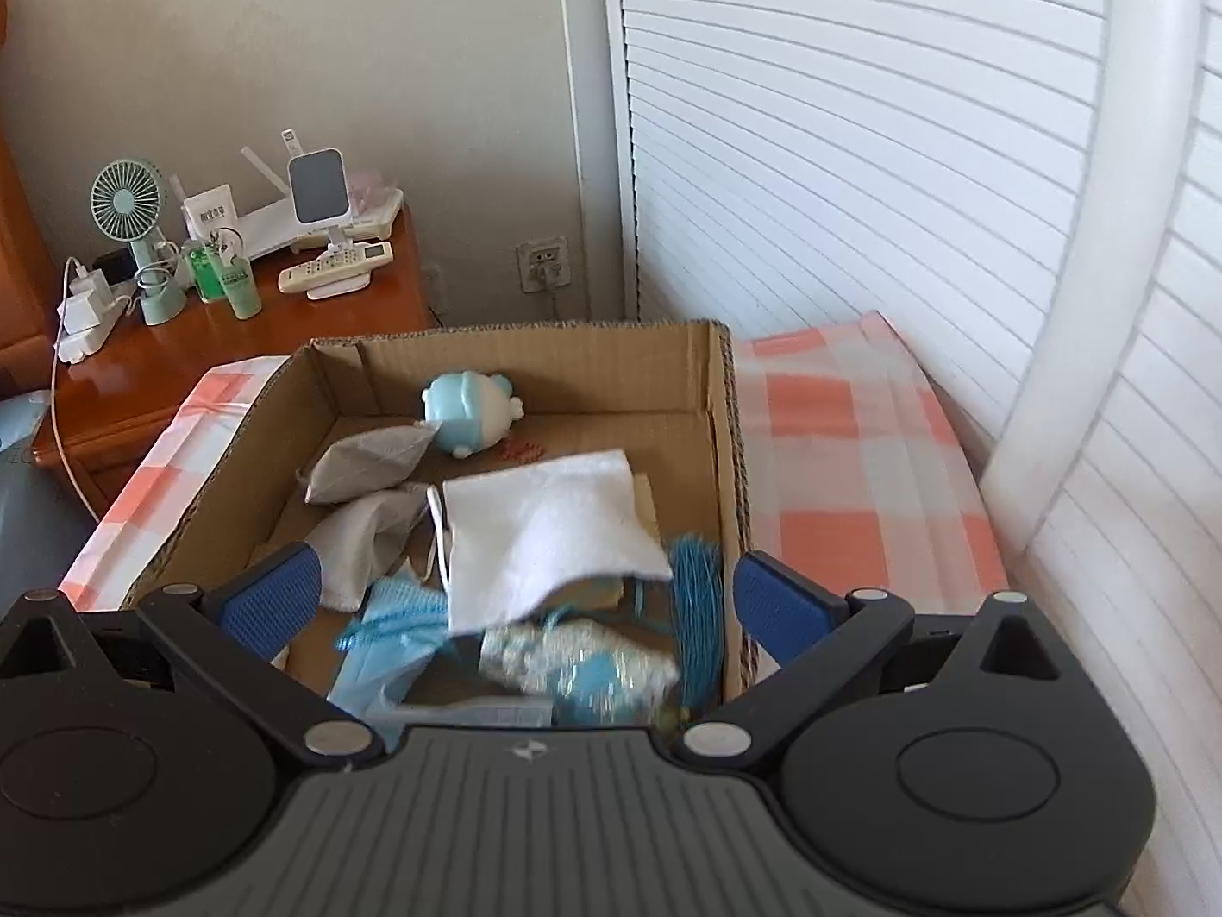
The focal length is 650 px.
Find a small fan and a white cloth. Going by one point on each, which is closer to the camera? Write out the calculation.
Small fan: at (127, 191), depth ≈ 63.3 cm
White cloth: at (543, 526), depth ≈ 28.8 cm
Compare the depths: 28.8 < 63.3
Closer to the camera: white cloth
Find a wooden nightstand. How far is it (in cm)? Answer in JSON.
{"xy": [117, 401], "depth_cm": 59.8}
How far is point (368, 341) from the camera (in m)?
0.376
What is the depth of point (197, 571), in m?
0.276
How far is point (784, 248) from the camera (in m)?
0.559
